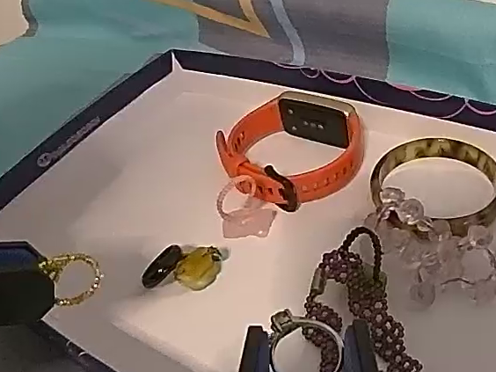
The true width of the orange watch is 0.061 m.
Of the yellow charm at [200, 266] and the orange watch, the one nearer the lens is the yellow charm.
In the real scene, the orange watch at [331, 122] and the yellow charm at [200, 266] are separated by 0.100 m, point to point.
